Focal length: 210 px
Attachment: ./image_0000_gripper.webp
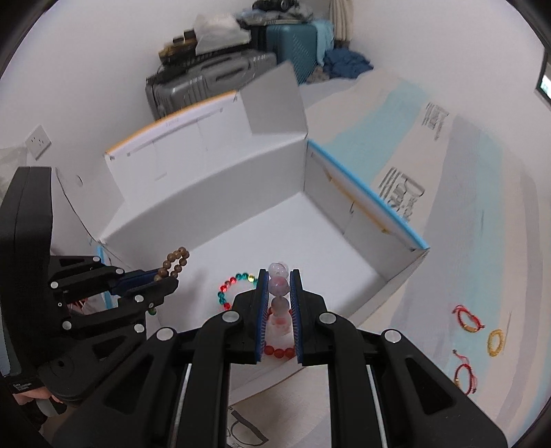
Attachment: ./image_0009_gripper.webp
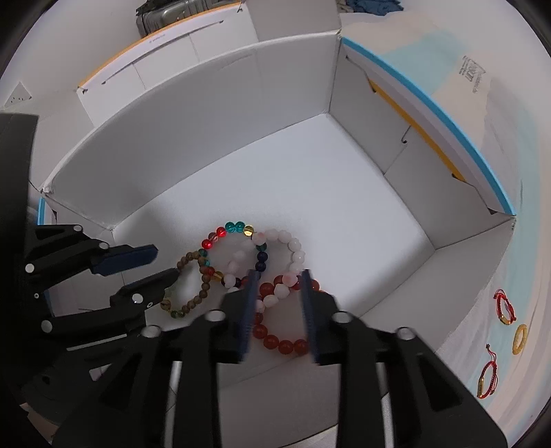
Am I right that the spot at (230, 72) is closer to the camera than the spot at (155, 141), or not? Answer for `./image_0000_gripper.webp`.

No

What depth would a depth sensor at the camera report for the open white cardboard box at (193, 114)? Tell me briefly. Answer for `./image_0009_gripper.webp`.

Close to 6.4 inches.

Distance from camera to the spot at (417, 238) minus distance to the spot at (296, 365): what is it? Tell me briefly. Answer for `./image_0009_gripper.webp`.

by 2.1 inches

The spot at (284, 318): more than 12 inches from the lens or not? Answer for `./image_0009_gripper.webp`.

No

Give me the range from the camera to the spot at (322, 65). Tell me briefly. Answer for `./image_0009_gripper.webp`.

About 6.9 inches from the camera.

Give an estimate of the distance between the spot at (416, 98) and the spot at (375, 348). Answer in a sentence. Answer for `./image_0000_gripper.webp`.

That's roughly 39.4 inches.

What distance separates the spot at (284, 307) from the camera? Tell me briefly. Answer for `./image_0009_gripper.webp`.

Roughly 7.1 inches.

